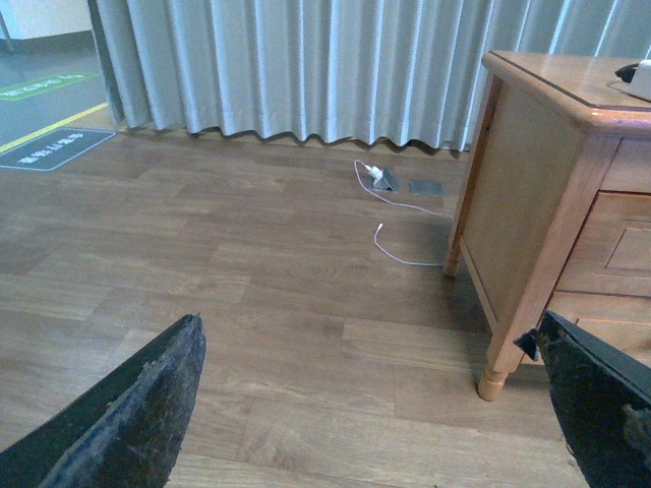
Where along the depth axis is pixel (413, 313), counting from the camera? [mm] 918 mm
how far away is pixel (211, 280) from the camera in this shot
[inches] 39.0 in
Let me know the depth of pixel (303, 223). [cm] 123.0 cm
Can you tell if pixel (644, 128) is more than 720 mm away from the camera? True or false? false
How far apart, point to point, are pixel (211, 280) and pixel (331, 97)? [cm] 101.6 cm
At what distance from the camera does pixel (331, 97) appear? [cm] 166.2 cm
